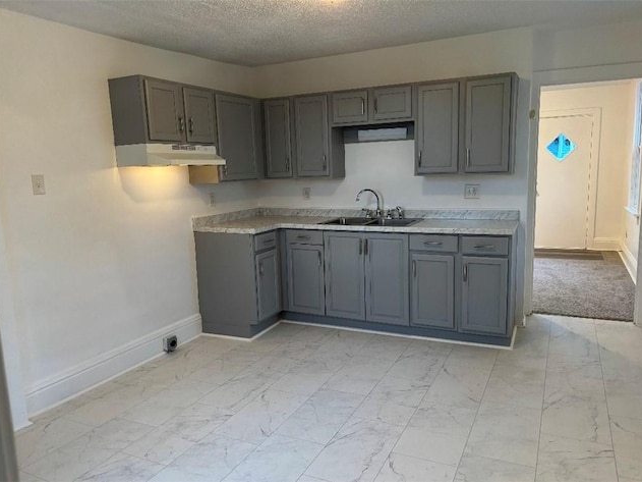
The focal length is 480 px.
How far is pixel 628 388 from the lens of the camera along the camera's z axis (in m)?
2.95

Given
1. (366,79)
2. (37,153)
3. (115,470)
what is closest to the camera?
(115,470)

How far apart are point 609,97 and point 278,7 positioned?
5759mm

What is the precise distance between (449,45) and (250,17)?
1749 millimetres

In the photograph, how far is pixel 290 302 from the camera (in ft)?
14.3

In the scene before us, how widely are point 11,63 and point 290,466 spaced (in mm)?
2695

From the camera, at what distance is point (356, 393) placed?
3.02 metres

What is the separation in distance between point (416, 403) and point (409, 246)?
131 centimetres

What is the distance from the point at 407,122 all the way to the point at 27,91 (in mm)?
2803

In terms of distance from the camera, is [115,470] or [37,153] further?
[37,153]

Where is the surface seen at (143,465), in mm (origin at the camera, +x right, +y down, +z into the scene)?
(-871, 1102, 2362)

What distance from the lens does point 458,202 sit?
4.15m

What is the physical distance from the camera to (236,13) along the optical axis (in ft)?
10.1

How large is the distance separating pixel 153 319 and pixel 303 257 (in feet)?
4.40

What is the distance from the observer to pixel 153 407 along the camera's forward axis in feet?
9.63

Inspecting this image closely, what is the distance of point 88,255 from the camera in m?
3.24

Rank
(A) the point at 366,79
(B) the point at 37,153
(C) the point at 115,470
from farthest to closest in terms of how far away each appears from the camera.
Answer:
(A) the point at 366,79 → (B) the point at 37,153 → (C) the point at 115,470

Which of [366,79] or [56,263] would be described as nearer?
[56,263]

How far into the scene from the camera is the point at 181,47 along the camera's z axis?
12.5ft

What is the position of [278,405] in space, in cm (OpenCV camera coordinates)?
(-26, 99, 290)

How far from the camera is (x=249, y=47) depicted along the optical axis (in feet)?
13.0

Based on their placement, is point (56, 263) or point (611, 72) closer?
point (56, 263)

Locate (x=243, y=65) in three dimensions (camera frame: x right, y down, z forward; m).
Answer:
(-0.76, -1.72, 4.72)
